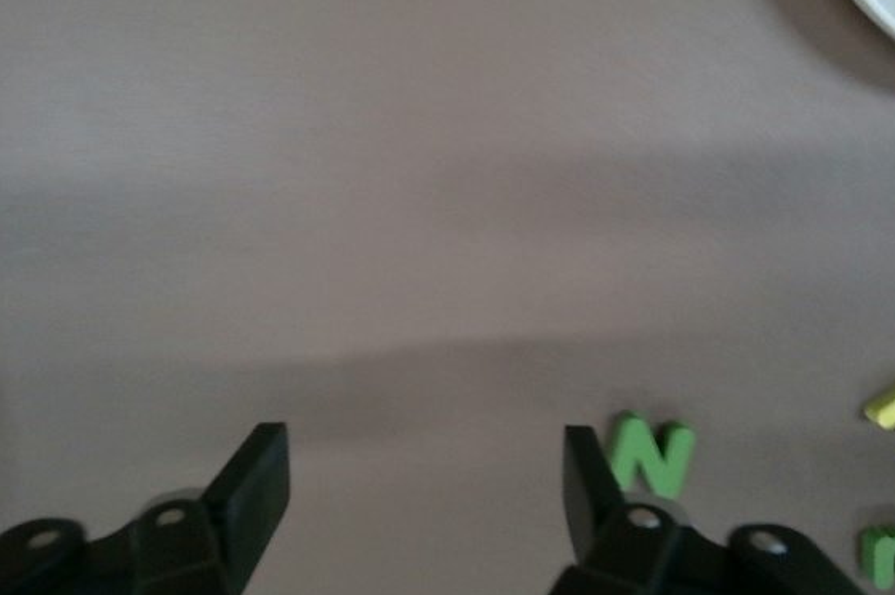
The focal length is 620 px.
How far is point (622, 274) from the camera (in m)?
0.247
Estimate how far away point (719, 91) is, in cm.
23.9
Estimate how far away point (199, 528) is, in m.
0.107
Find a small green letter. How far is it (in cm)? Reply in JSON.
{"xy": [662, 463], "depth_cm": 25.0}
